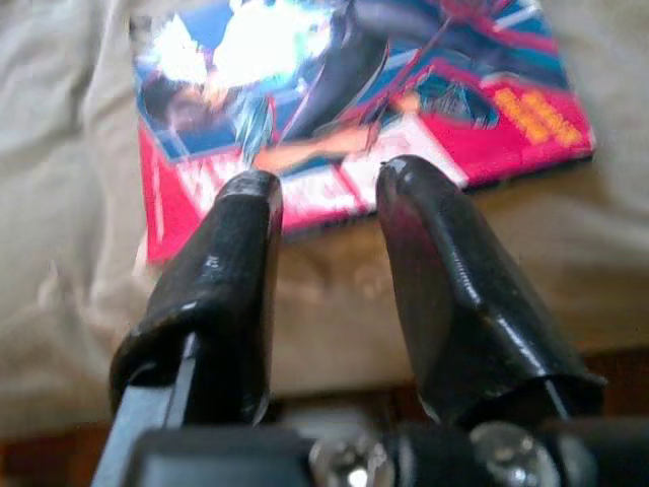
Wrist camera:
farther of the spot at pixel (x=174, y=160) and the spot at pixel (x=481, y=166) ... the spot at pixel (x=174, y=160)
estimated depth of the spot at pixel (x=346, y=77) ... 0.158 m
d(the spot at pixel (x=174, y=160), the spot at pixel (x=338, y=147)) ... 0.074 m
